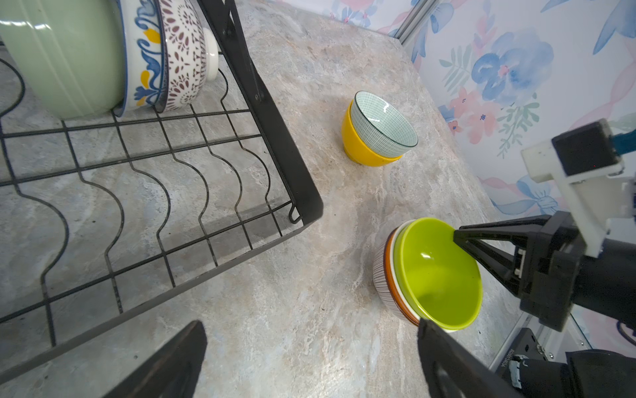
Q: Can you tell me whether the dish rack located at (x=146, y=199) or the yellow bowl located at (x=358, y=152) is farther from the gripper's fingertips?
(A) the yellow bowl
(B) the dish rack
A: A
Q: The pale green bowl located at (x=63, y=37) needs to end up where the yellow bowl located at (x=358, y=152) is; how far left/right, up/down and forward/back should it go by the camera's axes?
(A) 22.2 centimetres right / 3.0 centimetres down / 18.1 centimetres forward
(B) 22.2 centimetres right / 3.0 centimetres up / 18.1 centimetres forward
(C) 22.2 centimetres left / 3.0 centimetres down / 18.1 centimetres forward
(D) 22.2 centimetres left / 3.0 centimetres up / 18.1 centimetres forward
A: A
